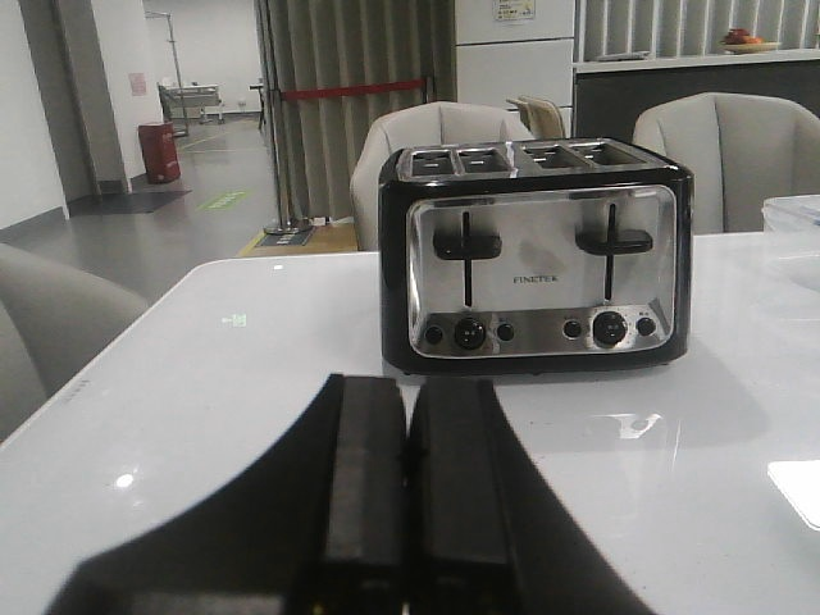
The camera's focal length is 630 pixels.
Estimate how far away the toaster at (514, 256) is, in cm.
50.6
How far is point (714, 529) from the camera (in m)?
0.369
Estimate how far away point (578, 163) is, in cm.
57.4
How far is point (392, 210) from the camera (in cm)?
50.1
